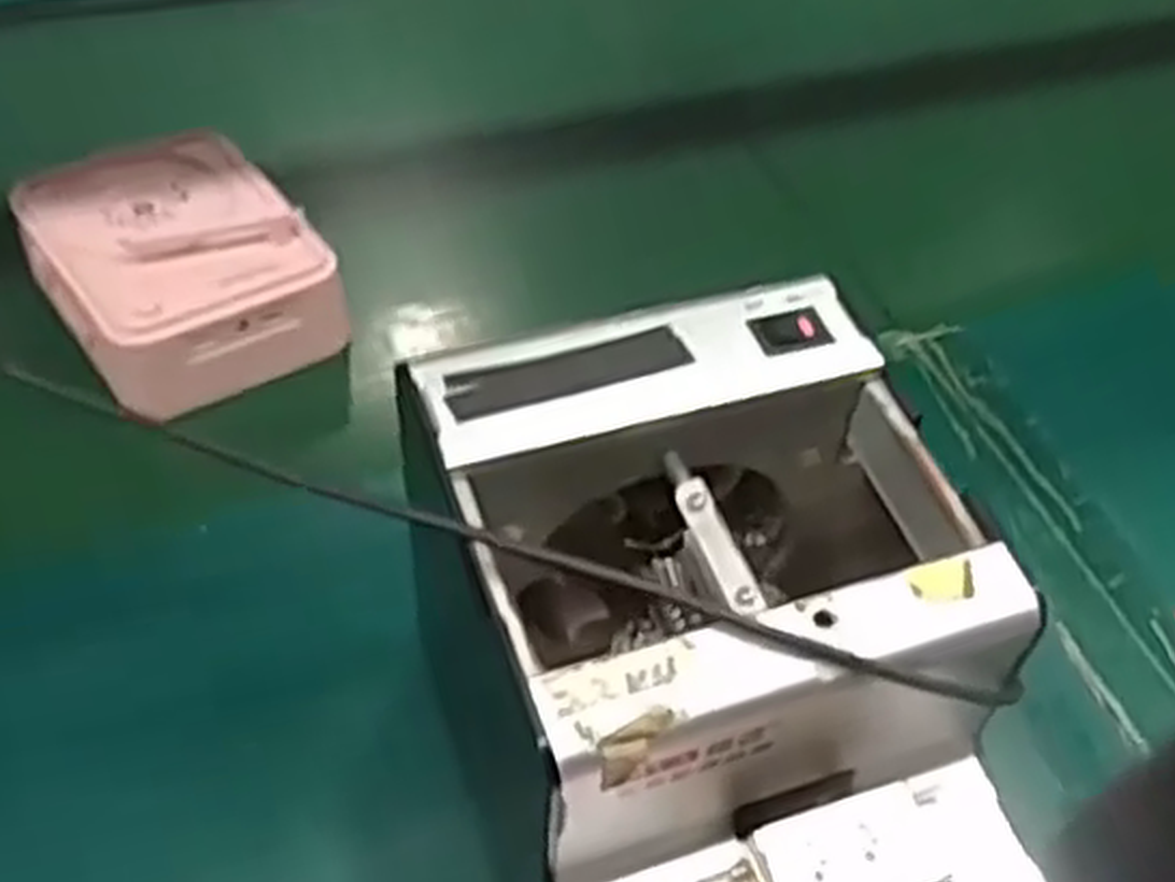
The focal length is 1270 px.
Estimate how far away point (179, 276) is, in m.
0.521
